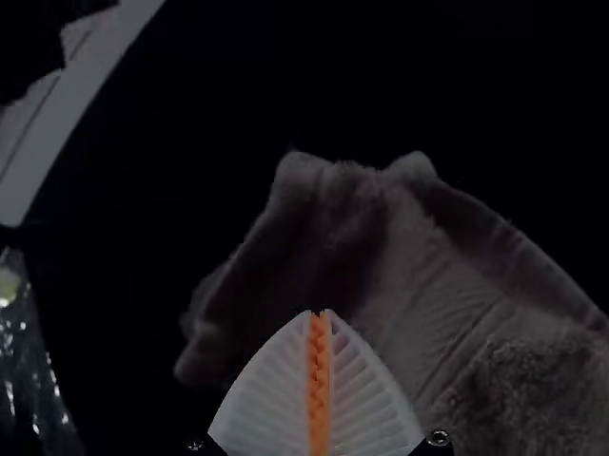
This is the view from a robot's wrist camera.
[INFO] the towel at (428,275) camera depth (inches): 6.9
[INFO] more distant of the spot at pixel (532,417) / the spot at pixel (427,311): spot at pixel (427,311)
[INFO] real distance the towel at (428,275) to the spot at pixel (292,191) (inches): 2.1
